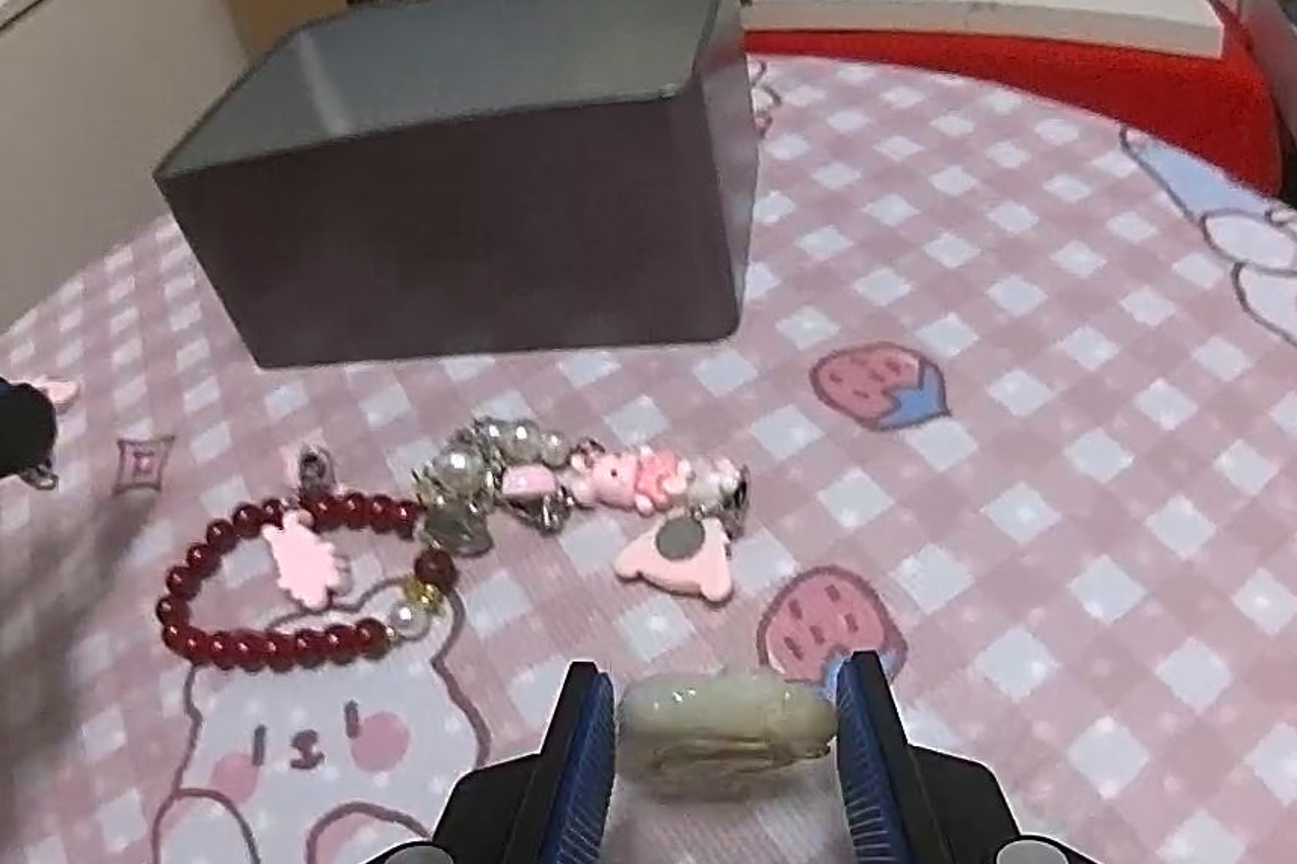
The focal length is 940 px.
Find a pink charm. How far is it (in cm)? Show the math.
Location: (686, 552)
Opposite edges: (634, 542), (730, 565)
Apparent size = √((730 - 634)² + (565 - 542)²) = 99 px
Actual size ≈ 2.0 cm
Depth = focal length · actual size / apparent size = 940 · 2.0 / 99 = 19.0 cm
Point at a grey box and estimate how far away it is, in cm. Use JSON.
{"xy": [526, 163], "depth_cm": 19.1}
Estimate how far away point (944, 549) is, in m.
0.18
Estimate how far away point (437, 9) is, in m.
0.25
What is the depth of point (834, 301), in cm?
23.3
